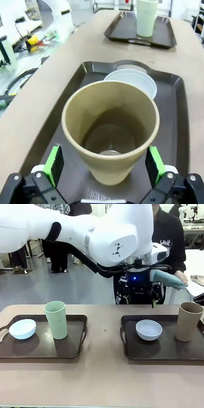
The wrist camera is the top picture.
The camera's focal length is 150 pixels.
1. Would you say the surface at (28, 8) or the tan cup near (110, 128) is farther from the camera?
The surface at (28, 8).
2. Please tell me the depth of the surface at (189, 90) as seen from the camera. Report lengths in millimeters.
377 millimeters.
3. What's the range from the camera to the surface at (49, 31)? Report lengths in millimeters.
864 millimeters.
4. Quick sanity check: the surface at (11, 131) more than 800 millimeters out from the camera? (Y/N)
N.
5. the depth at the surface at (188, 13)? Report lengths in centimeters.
309.9 centimeters.
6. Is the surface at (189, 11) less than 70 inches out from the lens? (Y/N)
N.
